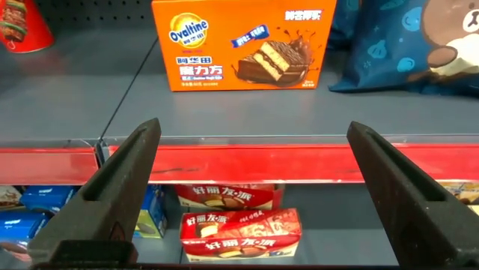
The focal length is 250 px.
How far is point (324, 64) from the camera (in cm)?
34.7
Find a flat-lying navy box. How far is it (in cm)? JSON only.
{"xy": [22, 224], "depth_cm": 48.0}
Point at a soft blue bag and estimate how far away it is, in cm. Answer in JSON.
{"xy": [415, 55], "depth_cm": 24.0}
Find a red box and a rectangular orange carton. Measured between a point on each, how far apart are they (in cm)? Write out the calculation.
Red box: at (253, 233), depth ≈ 48.8 cm
Rectangular orange carton: at (240, 44), depth ≈ 26.4 cm
Difference in the image plane ≈ 29.6 cm
Depth difference = 48.8 - 26.4 = 22.4 cm
Distance = sqrt(difference in the image plane^2 + depth difference^2) = sqrt(29.6^2 + 22.4^2) = 37.1 cm
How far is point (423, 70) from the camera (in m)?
0.246
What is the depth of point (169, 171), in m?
0.247
